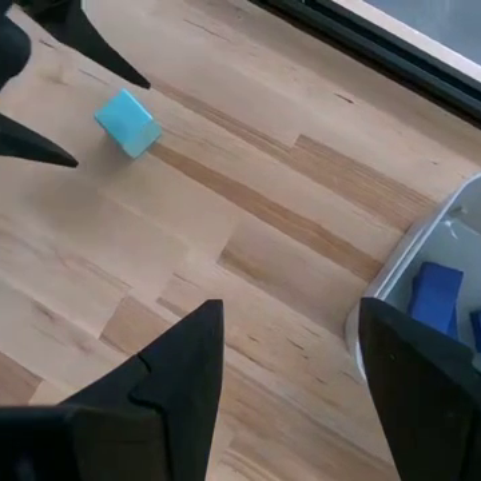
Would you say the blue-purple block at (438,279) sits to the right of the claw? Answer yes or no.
Yes
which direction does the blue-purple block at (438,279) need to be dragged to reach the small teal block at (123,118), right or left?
Left
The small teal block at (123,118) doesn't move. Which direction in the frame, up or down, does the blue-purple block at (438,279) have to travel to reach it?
Up
